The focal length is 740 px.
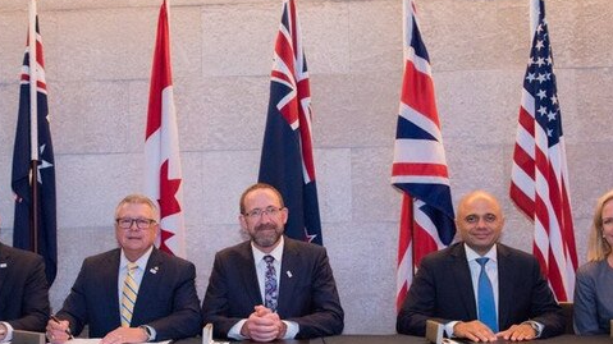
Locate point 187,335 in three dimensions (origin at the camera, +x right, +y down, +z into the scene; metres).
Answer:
(-0.60, 0.82, 3.70)

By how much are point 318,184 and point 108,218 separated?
1.54 metres

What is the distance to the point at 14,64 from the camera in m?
5.46

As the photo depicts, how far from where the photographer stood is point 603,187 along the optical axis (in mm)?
5300

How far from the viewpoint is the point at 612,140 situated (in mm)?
5323

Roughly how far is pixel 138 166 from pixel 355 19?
1.89 m

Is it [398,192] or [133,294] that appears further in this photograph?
[398,192]

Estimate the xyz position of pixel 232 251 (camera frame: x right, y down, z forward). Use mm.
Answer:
(-411, 439, 4097)

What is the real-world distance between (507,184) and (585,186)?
1.79 ft

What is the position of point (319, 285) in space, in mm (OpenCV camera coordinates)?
(69, 617, 4012)

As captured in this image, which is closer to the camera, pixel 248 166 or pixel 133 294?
pixel 133 294

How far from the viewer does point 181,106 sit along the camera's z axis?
17.7 ft

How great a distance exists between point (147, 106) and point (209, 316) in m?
1.98

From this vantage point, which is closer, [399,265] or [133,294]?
[133,294]

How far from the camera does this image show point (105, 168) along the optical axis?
5379mm

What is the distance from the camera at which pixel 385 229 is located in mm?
5334

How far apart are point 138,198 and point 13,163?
1.34 metres

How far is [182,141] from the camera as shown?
5.38 m

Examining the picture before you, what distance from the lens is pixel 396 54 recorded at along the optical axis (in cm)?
542

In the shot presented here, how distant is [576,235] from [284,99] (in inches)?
90.4

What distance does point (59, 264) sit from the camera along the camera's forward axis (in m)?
5.37
